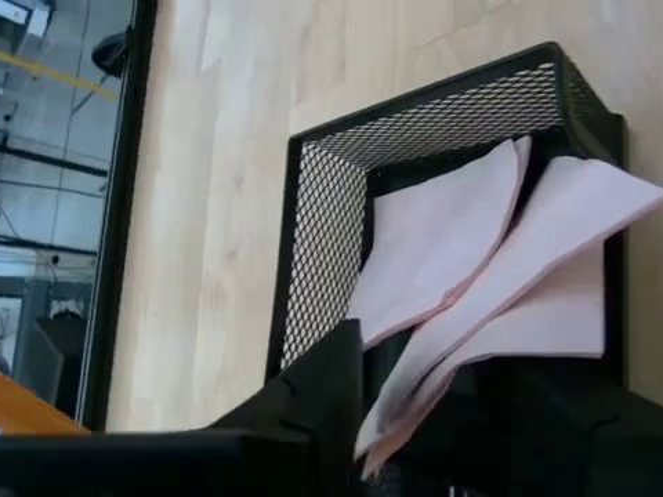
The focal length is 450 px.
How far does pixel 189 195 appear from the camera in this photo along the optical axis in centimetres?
35.6

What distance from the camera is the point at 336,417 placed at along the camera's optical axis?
0.237 ft

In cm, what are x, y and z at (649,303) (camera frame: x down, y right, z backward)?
(1.5, 8.9, -11.7)

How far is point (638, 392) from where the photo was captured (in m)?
0.116

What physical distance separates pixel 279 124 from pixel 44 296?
2737mm

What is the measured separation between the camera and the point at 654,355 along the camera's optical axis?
11.5cm

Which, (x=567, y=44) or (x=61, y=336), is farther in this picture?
(x=61, y=336)

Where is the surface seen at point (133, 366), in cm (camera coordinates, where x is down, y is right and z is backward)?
(10.0, -16.6, -39.0)

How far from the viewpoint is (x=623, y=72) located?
131mm

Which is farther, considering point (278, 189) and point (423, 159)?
point (278, 189)

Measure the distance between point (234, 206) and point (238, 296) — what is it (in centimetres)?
6.1

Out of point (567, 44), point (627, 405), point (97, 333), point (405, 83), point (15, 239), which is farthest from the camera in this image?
point (15, 239)

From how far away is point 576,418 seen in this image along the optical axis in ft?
0.188

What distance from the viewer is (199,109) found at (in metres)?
0.366

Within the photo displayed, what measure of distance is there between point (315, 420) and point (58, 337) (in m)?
2.163

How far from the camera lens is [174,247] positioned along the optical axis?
361 millimetres

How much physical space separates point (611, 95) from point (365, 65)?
0.403ft
